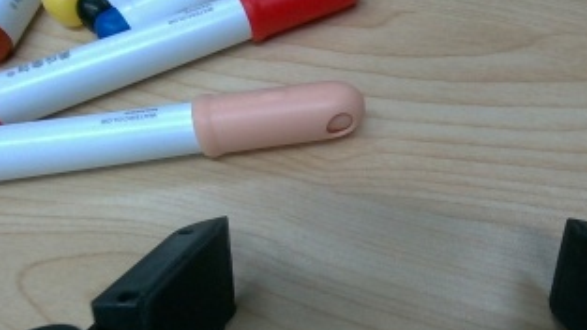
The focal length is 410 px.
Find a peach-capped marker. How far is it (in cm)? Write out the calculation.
Location: (278, 115)
Edges: (155, 108), (161, 158)
Size in pixels = sqrt((161 - 155)^2 + (158 - 108)^2) = 50 px
Real size: about 1.4 cm
Distance = focal length * real size / size in pixels = 410 * 1.4 / 50 = 11.5 cm
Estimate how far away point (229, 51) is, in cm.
14.4
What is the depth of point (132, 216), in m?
0.114
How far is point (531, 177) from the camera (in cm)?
11.8
